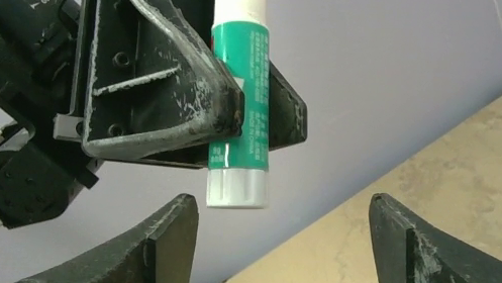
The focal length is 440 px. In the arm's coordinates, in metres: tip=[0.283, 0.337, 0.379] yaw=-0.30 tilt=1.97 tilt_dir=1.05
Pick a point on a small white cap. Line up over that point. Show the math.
Small white cap: pixel (236, 189)
Spot straight below the gripper: (282, 233)
Offset right in the image ≈ -0.003 m
Offset up in the image ≈ -0.007 m, ignoring height (the point only appears above the landing spot because of the viewpoint)
Image right, in the arm's axes = (cos(yaw), sin(yaw)) = (cos(-0.30), sin(-0.30)) = (0.955, -0.296)
Image up, in the arm's axes = (-sin(yaw), cos(yaw)) = (0.296, 0.955)
Move = offset right · image right + offset up · image up = -0.003 · (0.955, -0.296) + (-0.007) · (0.296, 0.955) = (-0.005, -0.006) m
Goal = tip + move = (0.283, 0.337) + (-0.005, -0.006) = (0.278, 0.331) m
Distance to move = √((-0.005)² + (-0.006)²) = 0.008 m
Lined up before moving (within 0.02 m)? 0.008 < 0.02, so yes
